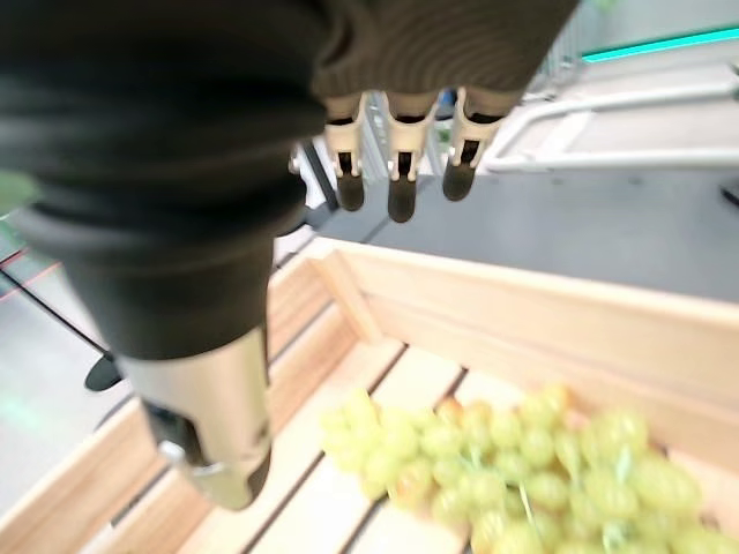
Measured from the camera, the surface at (452, 51) is 6.3 centimeters away.
From the lens, the surface at (76, 469) is about 24.4 centimeters away.
The difference in camera distance, the surface at (296, 305) minus the surface at (664, 361), is 17.8 centimeters.
Of the surface at (357, 173) and the surface at (378, 64), the lower depth value goes to the surface at (378, 64).
The surface at (214, 423) has a depth from the camera of 7.6 centimeters.
